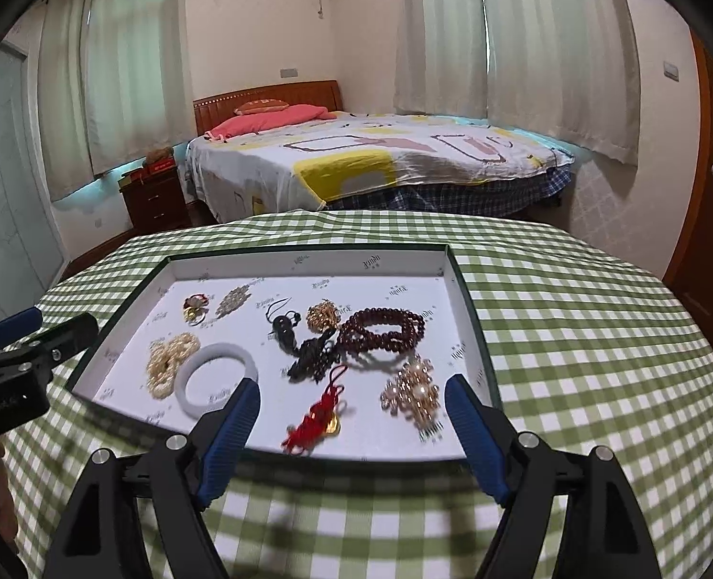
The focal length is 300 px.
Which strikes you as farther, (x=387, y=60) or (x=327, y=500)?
(x=387, y=60)

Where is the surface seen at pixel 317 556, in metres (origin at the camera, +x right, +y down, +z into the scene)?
(-0.020, 0.137, 0.103)

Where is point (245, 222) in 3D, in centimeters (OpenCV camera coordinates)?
(-18.7, -11.6, 46.5)

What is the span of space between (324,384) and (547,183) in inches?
52.38

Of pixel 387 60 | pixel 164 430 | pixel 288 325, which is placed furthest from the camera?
pixel 387 60

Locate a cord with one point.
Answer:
[283,333]

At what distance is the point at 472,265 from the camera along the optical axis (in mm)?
310

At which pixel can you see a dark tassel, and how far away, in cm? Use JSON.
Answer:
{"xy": [312, 362], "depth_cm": 20.9}

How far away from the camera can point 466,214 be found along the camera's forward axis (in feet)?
2.654

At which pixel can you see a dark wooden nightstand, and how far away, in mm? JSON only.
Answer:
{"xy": [152, 199], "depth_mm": 1652}

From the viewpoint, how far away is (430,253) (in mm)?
286

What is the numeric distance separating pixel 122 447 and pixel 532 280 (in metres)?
0.425

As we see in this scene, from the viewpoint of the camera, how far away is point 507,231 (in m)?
0.434

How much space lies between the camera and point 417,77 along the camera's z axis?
1.589 meters

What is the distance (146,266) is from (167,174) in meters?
1.809

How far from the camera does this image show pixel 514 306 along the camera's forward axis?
0.256 metres

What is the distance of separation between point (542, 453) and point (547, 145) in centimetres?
160.7

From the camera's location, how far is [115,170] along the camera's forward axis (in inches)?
62.72

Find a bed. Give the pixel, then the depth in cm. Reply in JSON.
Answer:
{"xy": [384, 161], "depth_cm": 56.7}

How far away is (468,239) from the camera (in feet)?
1.346

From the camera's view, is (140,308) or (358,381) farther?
(140,308)

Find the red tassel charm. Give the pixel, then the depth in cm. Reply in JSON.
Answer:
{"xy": [319, 417], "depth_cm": 16.3}

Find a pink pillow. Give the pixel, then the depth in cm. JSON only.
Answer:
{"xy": [264, 120], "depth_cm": 175.3}
